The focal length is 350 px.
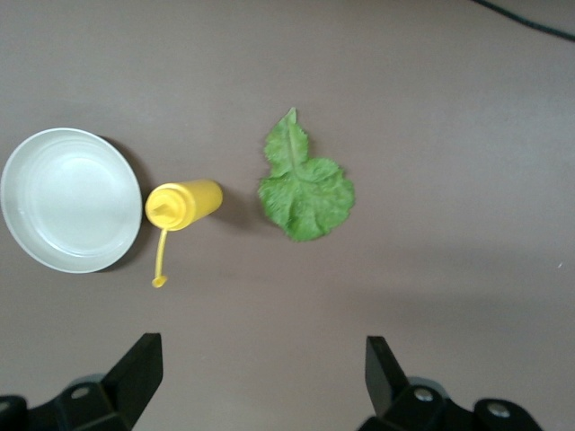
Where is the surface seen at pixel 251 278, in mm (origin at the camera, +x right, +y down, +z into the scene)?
(-55, 88, 494)

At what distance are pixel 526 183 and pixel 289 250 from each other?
0.322m

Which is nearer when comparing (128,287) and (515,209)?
(515,209)

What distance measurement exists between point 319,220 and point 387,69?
0.692 ft

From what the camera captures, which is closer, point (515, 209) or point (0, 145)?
point (515, 209)

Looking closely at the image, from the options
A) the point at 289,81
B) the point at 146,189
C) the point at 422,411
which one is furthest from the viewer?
the point at 146,189

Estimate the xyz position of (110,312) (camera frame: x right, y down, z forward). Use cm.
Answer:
(-26.9, 14.2, 51.7)

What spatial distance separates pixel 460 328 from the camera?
483mm

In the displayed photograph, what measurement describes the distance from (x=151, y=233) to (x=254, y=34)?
30.4cm

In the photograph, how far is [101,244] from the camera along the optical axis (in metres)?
0.491

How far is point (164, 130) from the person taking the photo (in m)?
0.469

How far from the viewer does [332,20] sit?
434 millimetres

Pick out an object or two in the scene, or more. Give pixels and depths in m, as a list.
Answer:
- lettuce (309, 194): 0.459 m

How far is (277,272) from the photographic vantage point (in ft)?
1.607

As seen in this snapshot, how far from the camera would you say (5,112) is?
48.1 centimetres

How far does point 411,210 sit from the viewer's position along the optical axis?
0.463 m

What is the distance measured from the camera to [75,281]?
0.514m

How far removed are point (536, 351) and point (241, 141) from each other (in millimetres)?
502
